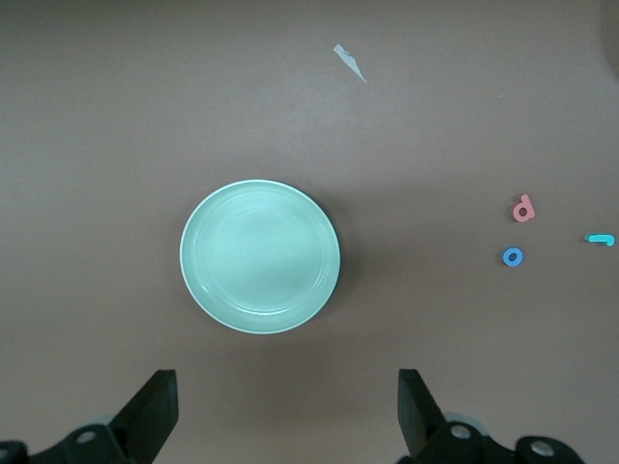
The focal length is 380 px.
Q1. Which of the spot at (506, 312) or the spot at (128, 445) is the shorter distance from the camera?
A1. The spot at (128, 445).

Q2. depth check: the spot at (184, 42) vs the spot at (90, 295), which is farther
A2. The spot at (90, 295).

